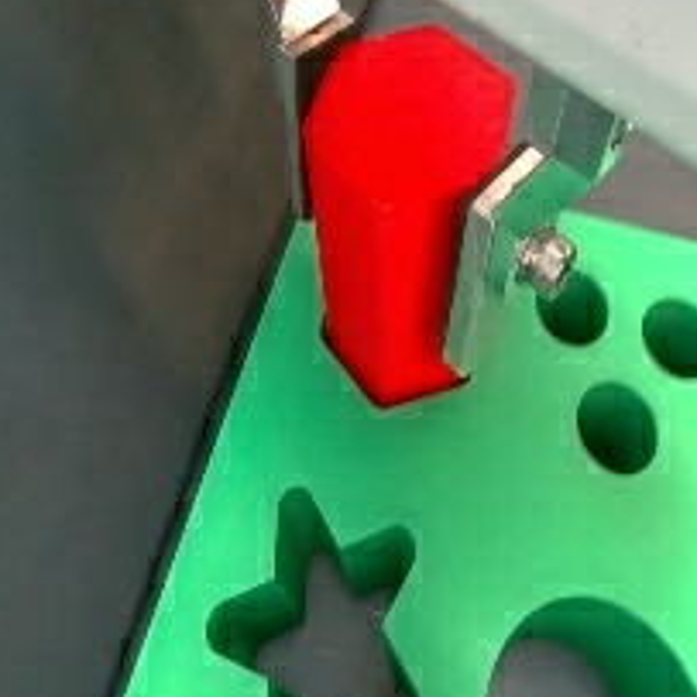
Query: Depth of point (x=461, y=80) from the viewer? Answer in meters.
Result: 0.125 m
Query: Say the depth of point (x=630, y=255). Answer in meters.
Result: 0.165 m
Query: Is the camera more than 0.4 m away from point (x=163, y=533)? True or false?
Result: False
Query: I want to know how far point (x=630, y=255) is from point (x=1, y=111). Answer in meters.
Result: 0.204 m
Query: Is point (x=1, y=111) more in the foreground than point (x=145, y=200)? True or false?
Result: True
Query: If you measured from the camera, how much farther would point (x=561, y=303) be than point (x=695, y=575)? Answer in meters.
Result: 0.053 m
